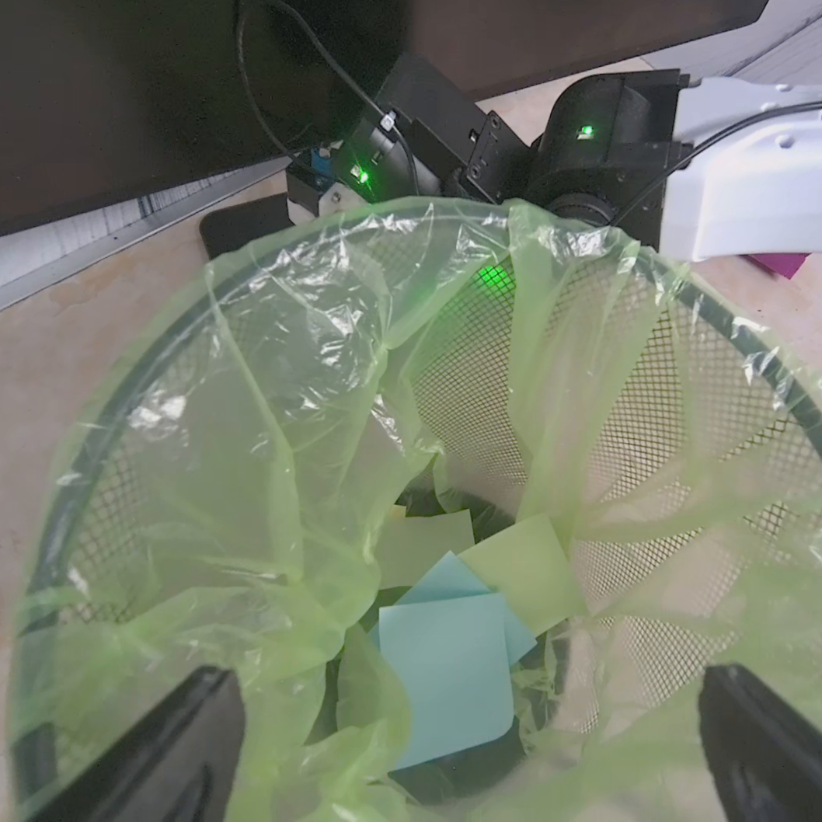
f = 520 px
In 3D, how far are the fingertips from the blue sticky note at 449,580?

0.197 meters

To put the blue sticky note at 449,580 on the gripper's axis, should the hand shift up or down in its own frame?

down

